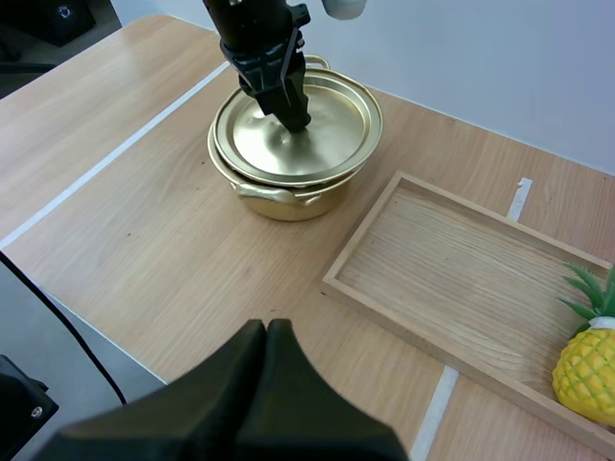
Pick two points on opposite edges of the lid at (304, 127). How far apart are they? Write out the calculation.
Physical size ≈ 16.7 cm
Opposite edges: (220, 154), (378, 105)
Apparent size = √((378 − 220)² + (154 − 105)²) = 165 px
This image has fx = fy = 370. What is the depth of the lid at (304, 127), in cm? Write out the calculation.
Distance from the camera = focal length × physical size ÷ apparent size = 370 × 16.7 ÷ 165 = 37.4 cm
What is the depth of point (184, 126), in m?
0.49
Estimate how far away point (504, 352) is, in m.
0.31
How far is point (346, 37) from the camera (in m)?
0.50
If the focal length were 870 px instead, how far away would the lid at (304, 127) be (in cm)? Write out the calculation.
Distance from the camera = focal length × physical size ÷ apparent size = 870 × 16.7 ÷ 165 = 88.1 cm
